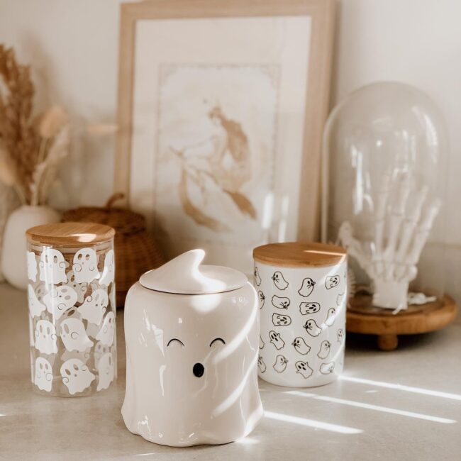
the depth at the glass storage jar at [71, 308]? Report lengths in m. 1.18 m
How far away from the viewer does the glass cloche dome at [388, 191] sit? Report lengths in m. 1.39 m
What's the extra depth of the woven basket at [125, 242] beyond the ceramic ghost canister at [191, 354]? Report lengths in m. 0.38 m
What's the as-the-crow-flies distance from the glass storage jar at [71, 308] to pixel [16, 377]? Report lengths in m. 0.12 m
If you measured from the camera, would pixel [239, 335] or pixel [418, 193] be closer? pixel [239, 335]
